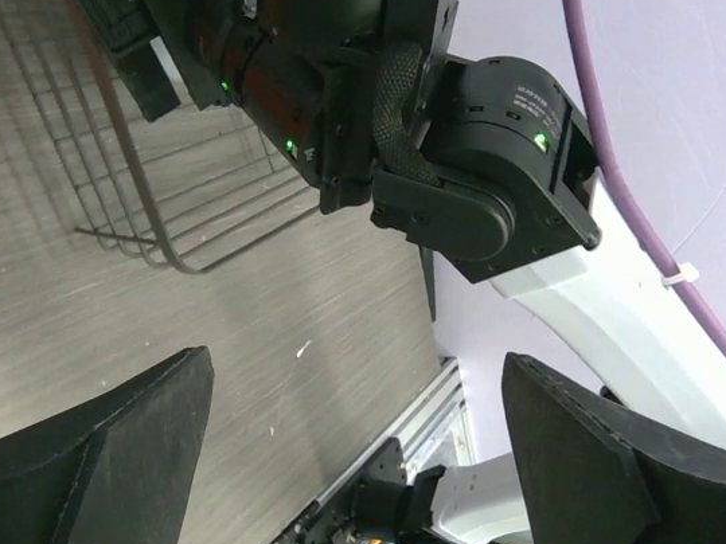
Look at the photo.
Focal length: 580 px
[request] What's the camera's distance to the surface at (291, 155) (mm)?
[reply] roughly 240 millimeters
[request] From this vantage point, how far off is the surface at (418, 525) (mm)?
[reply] roughly 564 millimeters
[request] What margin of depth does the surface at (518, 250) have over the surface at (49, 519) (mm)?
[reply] roughly 164 millimeters
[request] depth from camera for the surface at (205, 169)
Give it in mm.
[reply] roughly 499 millimeters
